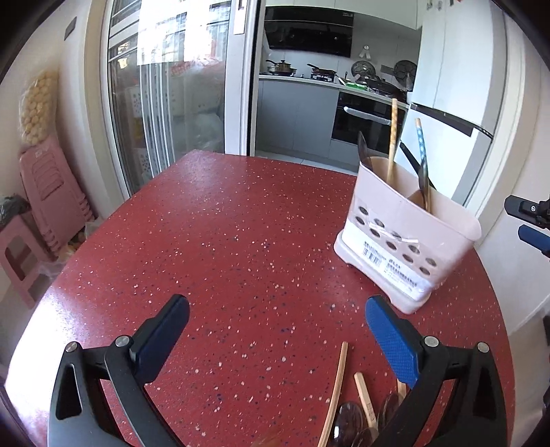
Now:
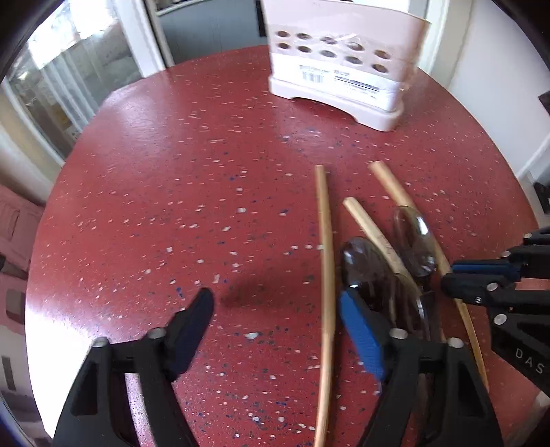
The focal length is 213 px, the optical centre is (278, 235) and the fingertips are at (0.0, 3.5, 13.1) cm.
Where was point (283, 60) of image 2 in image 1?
[354, 231]
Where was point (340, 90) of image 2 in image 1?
[387, 275]
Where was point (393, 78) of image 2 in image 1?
[430, 280]
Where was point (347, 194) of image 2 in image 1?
[359, 369]
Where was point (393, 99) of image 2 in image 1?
[423, 294]
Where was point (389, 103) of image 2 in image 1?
[420, 296]
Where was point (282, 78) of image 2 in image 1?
[347, 244]
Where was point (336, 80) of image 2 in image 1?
[387, 267]
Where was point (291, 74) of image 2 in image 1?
[356, 245]
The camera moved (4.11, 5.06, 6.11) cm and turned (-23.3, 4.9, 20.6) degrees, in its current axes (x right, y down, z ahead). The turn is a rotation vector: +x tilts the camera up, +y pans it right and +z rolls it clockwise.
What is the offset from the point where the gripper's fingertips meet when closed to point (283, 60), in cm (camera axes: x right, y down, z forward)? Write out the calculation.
Match in image 1: (354, 231)
Lens distortion: too large to triangulate
Depth by eye ≈ 16.5 cm
Right of the camera ≈ 0.5 cm
Down from the camera ≈ -18.0 cm
Offset = (right, down, depth) - fingertips = (0.5, -18.0, 16.5) - (0.0, 3.5, 13.1) = (0.5, -21.5, 3.4) cm
Between the fingers? no
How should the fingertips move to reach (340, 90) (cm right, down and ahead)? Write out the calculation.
Match in image 1: (387, 275)
Lens distortion: too large to triangulate
Depth by eye ≈ 16.4 cm
Right of the camera ≈ 6.0 cm
Down from the camera ≈ -14.0 cm
Offset = (right, down, depth) - fingertips = (6.0, -14.0, 16.4) - (0.0, 3.5, 13.1) = (6.0, -17.5, 3.3) cm
Between the fingers? no
